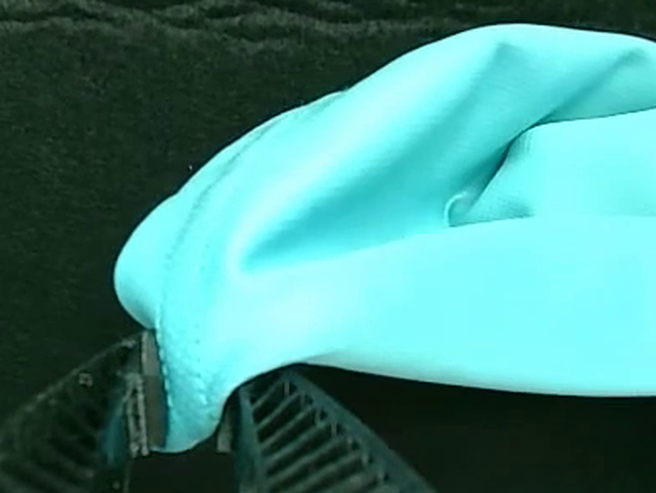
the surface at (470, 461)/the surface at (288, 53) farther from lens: the surface at (470, 461)
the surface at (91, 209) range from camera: 225 millimeters
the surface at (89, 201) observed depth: 224 millimeters
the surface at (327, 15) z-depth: 215 millimeters
